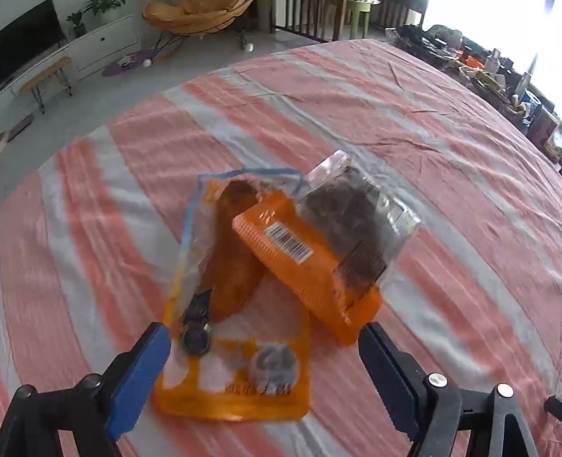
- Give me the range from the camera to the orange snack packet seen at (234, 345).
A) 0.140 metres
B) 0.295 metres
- A
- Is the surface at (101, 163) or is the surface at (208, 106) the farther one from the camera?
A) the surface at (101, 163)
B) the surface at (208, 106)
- B
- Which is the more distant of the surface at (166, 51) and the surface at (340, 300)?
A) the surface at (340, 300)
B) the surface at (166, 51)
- B
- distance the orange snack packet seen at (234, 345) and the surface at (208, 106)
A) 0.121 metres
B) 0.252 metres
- B
